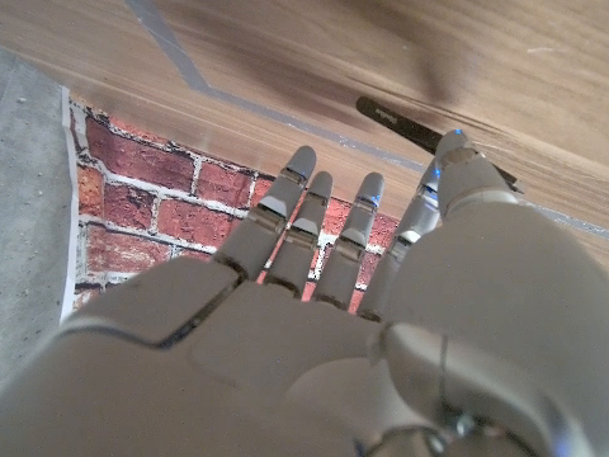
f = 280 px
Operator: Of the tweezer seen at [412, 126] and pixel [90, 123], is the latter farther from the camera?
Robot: yes
